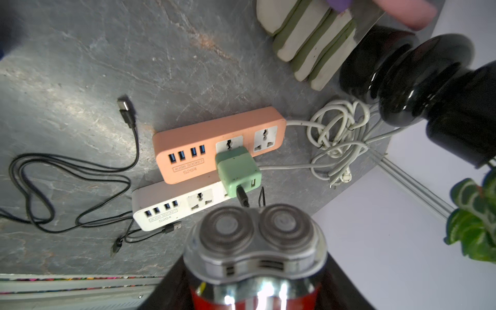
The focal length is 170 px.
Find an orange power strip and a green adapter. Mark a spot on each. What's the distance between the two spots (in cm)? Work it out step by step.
Orange power strip: pixel (186, 147), depth ≈ 17.8 cm
Green adapter: pixel (238, 170), depth ≈ 18.7 cm
Offset across the image ≈ 5.7 cm
Depth offset = 18.7 - 17.8 = 0.9 cm
Straight-line distance = sqrt(offset across the image^2 + depth offset^2) = sqrt(5.7^2 + 0.9^2) = 5.8 cm
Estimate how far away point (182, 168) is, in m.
0.191
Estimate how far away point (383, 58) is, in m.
0.213
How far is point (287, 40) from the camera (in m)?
0.172
